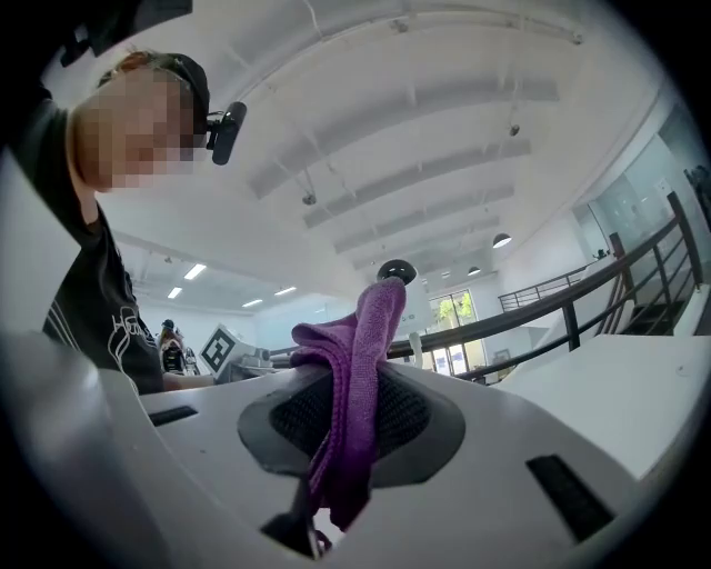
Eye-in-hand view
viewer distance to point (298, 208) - 3.59 m.
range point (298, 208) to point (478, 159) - 4.25 m.
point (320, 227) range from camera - 4.39 m.
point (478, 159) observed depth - 2.74 m.
